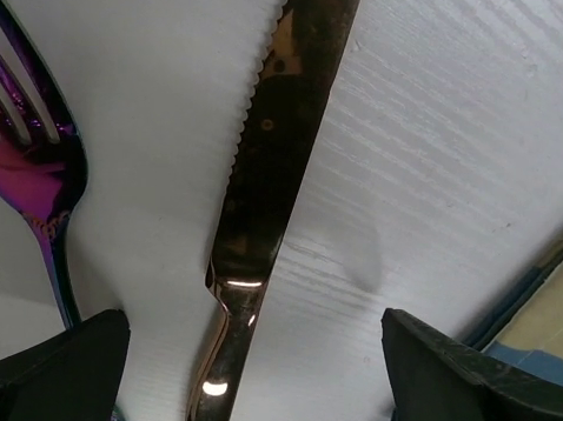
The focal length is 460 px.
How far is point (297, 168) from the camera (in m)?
0.124
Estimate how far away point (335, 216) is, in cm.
13.5
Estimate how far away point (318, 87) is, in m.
0.112
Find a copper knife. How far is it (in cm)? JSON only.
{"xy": [263, 180], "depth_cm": 12.5}
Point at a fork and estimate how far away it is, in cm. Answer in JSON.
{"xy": [21, 158], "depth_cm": 11.5}
